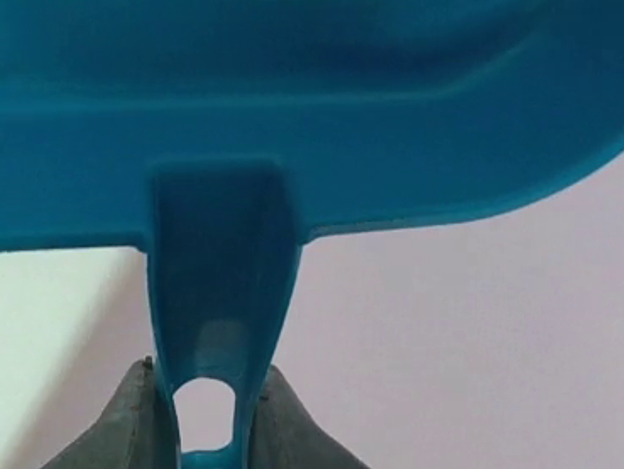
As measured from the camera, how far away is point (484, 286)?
371mm

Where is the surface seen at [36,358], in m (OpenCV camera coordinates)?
(-0.162, 0.072, 0.407)

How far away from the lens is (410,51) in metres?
0.108

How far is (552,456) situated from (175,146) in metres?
0.284

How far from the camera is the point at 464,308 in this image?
14.61 inches

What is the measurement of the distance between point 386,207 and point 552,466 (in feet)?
0.893

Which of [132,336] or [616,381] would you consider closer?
[616,381]

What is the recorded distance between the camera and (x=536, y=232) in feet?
1.219

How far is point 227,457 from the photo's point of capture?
0.408ft

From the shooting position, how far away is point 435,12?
0.348 feet

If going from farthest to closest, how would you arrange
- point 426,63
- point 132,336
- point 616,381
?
1. point 132,336
2. point 616,381
3. point 426,63

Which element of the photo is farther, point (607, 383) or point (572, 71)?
point (607, 383)

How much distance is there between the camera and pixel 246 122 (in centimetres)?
10.3

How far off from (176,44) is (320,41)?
0.065 ft

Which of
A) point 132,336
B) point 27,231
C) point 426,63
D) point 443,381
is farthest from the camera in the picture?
point 132,336

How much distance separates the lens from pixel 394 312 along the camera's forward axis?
0.385 meters

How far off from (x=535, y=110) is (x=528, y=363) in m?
0.266

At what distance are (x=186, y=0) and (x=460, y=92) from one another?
41 millimetres

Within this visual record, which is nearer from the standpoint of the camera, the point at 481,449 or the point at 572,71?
the point at 572,71

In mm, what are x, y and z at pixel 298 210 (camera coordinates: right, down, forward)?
(-2, -3, 95)

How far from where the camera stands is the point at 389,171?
0.100 meters

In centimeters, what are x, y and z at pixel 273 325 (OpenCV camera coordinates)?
(-0.6, 1.3, 10.6)

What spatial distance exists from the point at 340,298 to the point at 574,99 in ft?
0.991
